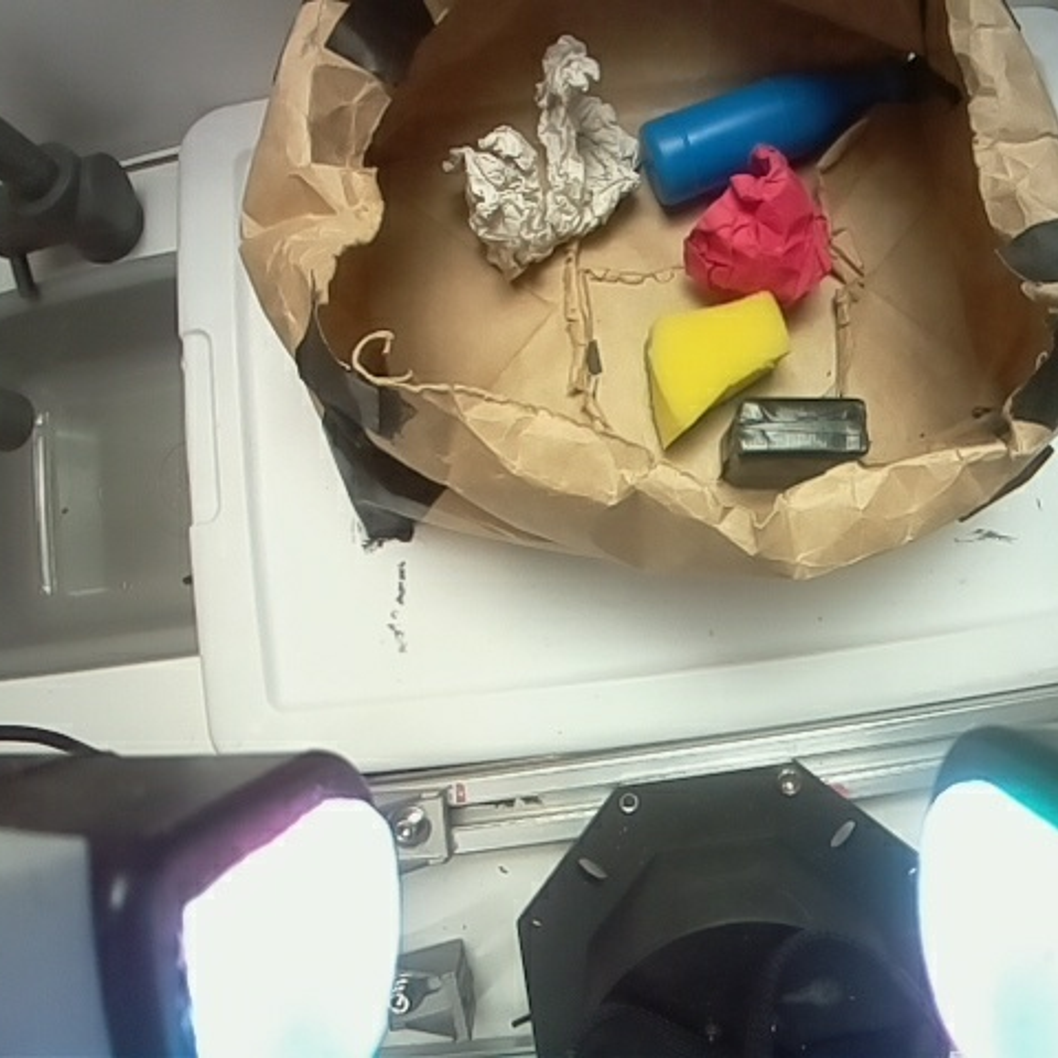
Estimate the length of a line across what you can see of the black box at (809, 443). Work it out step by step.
Real span ≈ 5.2 cm
Opposite edges: (720, 446), (866, 442)
Span in pixels = √((866 - 720)² + (446 - 442)²) = 146 px
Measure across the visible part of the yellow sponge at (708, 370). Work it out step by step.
Real span ≈ 5.4 cm
Opposite edges: (652, 385), (787, 351)
Span in pixels = √((787 - 652)² + (385 - 351)²) = 139 px
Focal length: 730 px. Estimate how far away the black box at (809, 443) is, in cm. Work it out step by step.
Depth = focal length · real span / span in pixels = 730 · 5.2 / 146 = 26.0 cm
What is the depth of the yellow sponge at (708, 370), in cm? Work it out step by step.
Depth = focal length · real span / span in pixels = 730 · 5.4 / 139 = 28.4 cm
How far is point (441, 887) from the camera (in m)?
0.28
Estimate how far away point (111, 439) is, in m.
0.31
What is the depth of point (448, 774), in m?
0.28
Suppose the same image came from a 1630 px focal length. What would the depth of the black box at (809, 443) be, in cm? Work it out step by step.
Depth = focal length · real span / span in pixels = 1630 · 5.2 / 146 = 58.1 cm
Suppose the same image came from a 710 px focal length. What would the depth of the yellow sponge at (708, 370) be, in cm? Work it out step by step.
Depth = focal length · real span / span in pixels = 710 · 5.4 / 139 = 27.6 cm
